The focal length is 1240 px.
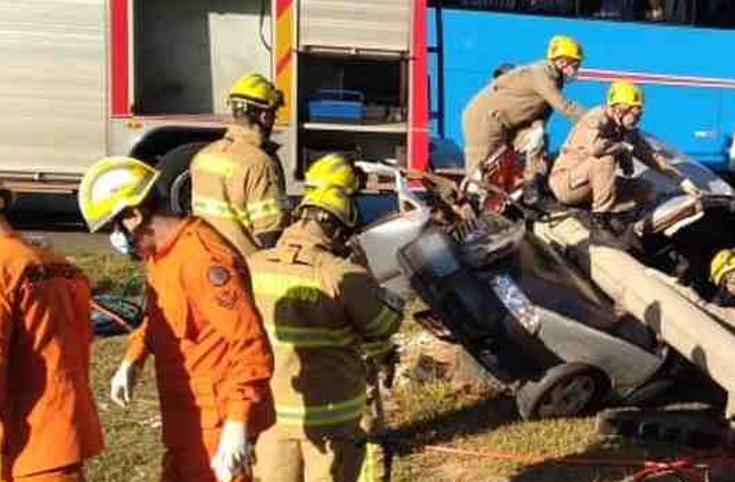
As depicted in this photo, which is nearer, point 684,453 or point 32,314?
point 32,314

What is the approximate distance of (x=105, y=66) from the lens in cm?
1088

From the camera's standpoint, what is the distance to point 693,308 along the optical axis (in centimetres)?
582

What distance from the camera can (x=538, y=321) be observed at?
6300 mm

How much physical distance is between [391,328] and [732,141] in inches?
494

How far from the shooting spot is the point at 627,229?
7.30 meters

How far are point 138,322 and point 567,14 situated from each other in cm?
849

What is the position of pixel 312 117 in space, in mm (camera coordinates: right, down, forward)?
(-487, -1100, 11214)

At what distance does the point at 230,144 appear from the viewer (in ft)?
19.1

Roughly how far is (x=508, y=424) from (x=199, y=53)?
240 inches

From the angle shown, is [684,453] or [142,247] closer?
[142,247]

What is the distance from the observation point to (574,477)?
5835 millimetres

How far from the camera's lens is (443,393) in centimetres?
700

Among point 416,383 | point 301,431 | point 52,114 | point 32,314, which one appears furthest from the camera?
point 52,114

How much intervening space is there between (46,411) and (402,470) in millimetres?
2714

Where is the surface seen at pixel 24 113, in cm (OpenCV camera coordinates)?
(-290, -107, 1077)

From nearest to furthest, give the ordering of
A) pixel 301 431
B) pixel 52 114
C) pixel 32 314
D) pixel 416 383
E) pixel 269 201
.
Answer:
pixel 32 314 < pixel 301 431 < pixel 269 201 < pixel 416 383 < pixel 52 114

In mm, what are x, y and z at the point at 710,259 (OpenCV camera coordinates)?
(2264, 122, 8057)

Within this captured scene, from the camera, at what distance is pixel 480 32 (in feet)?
48.5

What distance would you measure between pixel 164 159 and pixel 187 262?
286 inches

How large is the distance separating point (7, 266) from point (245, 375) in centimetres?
71

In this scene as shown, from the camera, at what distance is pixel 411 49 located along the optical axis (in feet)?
36.6

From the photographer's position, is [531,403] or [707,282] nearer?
[531,403]
